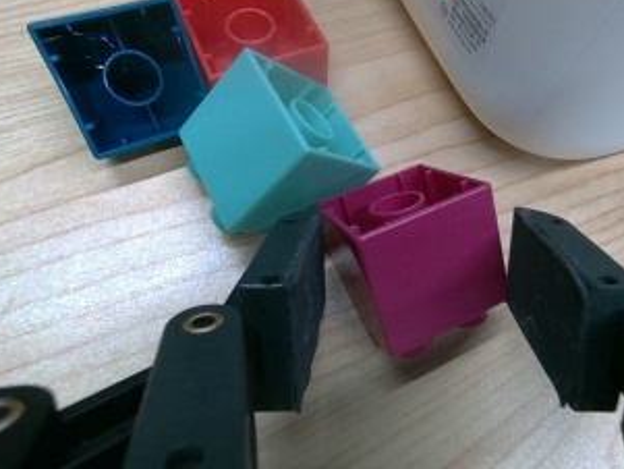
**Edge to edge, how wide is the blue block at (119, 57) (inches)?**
about 1.2 in

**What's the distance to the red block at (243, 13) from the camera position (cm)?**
about 11.9 cm

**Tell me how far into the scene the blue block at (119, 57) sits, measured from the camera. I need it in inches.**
about 4.2 in

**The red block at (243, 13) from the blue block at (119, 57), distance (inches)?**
about 1.3 in

